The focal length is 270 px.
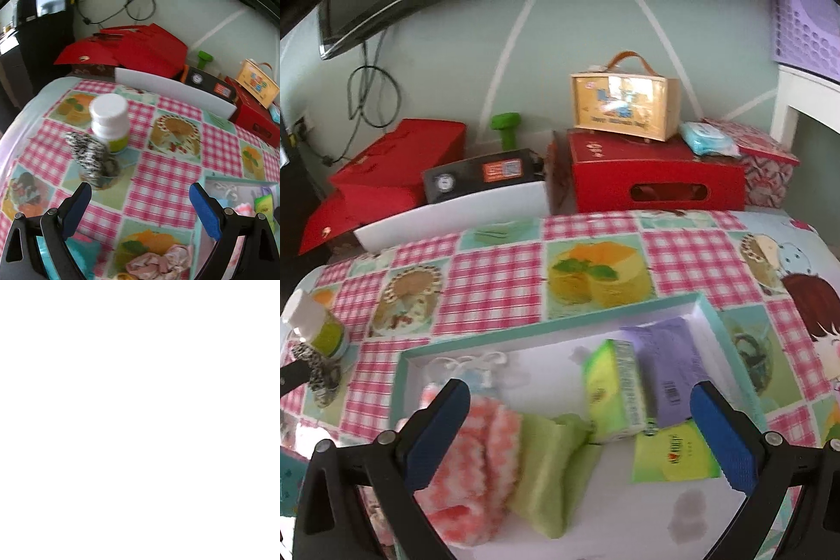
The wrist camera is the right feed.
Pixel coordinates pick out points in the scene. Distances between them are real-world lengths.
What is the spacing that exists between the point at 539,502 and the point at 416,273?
0.314 metres

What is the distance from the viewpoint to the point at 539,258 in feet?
1.014

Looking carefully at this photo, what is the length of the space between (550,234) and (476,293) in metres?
0.119

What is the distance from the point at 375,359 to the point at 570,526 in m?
0.269

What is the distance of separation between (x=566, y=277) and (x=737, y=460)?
0.795 ft

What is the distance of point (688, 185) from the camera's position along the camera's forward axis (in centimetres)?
40.4

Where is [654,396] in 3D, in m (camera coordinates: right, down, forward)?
(0.065, 0.080, 0.161)

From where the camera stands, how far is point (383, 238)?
1.404 ft

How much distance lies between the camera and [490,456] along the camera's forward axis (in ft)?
0.432

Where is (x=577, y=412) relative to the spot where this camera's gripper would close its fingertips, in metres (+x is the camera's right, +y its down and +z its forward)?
(0.003, 0.054, 0.060)

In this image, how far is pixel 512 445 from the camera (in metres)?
0.140

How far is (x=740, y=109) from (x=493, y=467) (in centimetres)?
84.7

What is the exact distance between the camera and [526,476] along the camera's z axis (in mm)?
131

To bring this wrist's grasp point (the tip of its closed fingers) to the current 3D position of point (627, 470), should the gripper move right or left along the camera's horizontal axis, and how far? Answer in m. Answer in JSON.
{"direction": "right", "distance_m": 0.037}

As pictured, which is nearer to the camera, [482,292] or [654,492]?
[654,492]

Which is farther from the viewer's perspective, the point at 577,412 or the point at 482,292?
the point at 482,292

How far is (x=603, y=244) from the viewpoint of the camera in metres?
0.310

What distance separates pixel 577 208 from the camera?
0.425m

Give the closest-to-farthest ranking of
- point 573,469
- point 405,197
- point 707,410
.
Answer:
1. point 707,410
2. point 573,469
3. point 405,197

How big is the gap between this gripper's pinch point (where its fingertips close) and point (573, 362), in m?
0.093

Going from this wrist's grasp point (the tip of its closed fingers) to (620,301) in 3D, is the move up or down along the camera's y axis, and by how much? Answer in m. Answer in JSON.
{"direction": "up", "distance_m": 0.027}

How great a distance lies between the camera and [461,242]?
1.150 ft

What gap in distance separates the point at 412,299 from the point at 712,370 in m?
0.340

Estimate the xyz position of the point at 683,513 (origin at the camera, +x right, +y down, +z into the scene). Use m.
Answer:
(0.085, 0.162, 0.115)

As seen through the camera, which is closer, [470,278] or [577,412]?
[577,412]

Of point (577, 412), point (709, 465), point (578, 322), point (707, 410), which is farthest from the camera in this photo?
point (578, 322)

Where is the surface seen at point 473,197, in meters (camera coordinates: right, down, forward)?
(-0.137, -0.132, 0.385)
